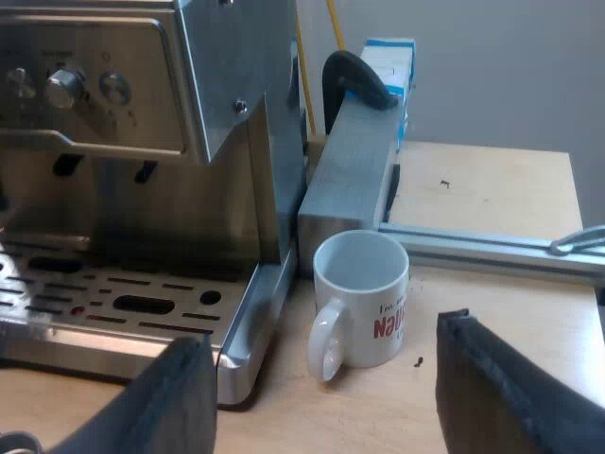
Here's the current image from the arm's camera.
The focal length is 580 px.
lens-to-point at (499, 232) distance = 65.9 centimetres
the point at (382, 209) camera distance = 65.1 centimetres
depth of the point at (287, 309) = 57.8 centimetres
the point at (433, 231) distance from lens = 62.6 centimetres
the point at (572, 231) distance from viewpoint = 65.5 centimetres
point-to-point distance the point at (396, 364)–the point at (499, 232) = 23.0 centimetres
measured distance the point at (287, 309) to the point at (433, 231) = 18.1 centimetres
